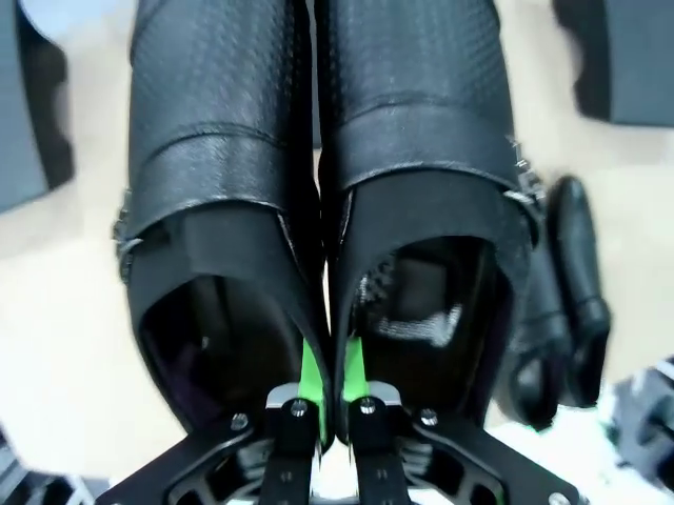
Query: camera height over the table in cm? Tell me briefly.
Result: The camera is 38.6 cm above the table.
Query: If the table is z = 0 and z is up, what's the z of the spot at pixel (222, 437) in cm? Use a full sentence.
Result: Relative to the table, the height of the spot at pixel (222, 437) is 30.1 cm.
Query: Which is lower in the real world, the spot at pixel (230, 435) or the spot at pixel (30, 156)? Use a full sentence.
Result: Of the spot at pixel (230, 435) and the spot at pixel (30, 156), the spot at pixel (30, 156) is lower.
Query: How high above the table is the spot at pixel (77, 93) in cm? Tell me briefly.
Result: The spot at pixel (77, 93) is 0.0 cm above the table.
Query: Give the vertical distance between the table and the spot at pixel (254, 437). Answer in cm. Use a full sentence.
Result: Measured up from the table, the spot at pixel (254, 437) is at 30.0 cm.
